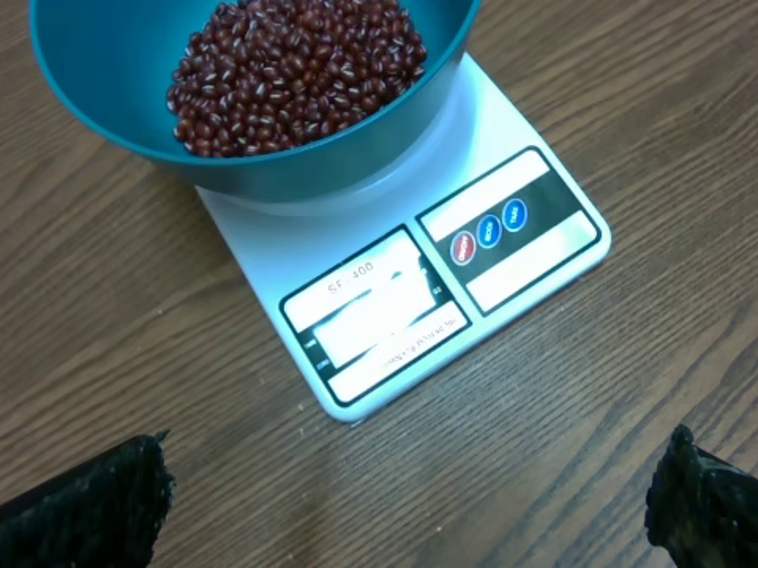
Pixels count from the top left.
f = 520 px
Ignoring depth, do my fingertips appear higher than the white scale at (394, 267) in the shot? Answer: No.
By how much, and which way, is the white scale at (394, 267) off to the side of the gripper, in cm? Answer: The lateral move that lines the hand up with the white scale at (394, 267) is 1.1 cm left.
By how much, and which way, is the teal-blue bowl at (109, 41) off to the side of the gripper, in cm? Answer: The lateral move that lines the hand up with the teal-blue bowl at (109, 41) is 12.9 cm left.
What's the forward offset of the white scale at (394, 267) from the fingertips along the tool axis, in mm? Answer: Along where the gripper points, the separation between its tips and the white scale at (394, 267) is 141 mm.
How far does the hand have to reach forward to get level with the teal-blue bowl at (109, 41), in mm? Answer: Along the tool axis, the teal-blue bowl at (109, 41) sits beyond the tool tip by 165 mm.
